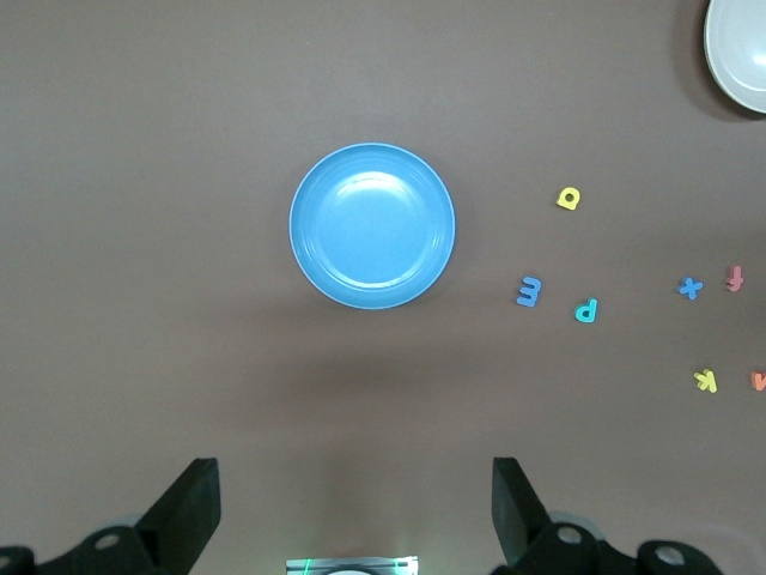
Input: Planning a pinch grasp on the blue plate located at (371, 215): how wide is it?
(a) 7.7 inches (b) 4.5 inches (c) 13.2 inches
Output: a
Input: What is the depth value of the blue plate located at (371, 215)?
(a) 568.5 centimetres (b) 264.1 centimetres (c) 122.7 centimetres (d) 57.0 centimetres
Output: d
